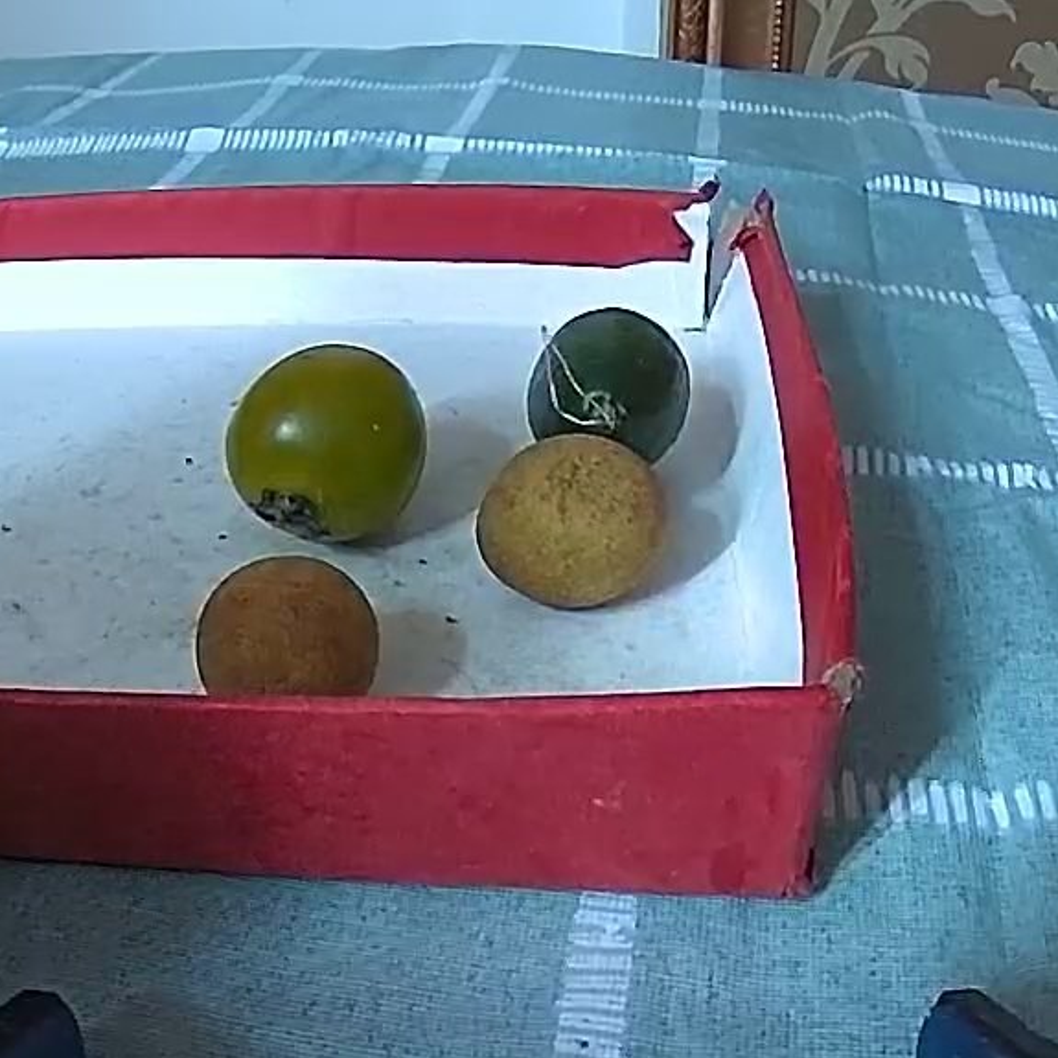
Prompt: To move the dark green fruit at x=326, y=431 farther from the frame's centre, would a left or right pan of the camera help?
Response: right

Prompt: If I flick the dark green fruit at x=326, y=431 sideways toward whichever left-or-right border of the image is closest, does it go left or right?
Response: left

